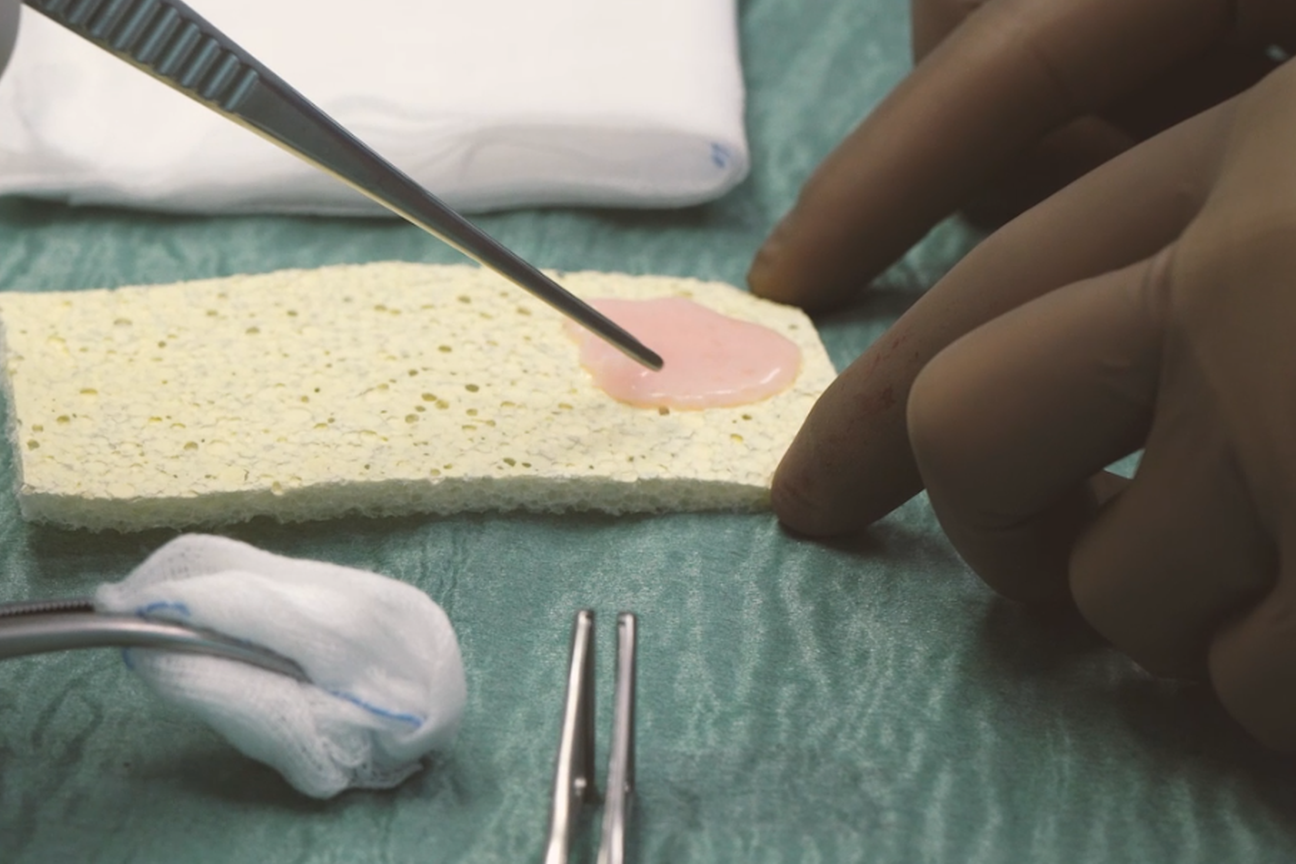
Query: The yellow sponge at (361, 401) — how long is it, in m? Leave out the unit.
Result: 0.102
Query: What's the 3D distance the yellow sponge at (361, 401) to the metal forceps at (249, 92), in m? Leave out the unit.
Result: 0.056
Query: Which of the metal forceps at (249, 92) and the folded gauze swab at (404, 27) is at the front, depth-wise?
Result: metal forceps
